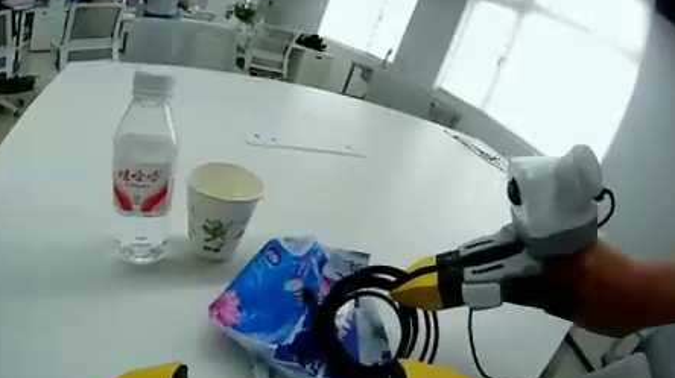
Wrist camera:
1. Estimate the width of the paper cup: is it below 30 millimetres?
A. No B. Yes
A
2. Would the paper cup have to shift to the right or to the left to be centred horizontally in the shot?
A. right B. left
A
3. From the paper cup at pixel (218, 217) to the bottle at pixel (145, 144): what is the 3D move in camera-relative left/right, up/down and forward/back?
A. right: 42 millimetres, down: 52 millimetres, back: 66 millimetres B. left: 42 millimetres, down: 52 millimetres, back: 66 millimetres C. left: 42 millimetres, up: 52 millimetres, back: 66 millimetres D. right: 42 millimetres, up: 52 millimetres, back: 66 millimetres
C
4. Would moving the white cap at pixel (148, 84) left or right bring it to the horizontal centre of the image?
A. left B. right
B
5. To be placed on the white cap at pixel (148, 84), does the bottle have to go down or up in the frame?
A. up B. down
A
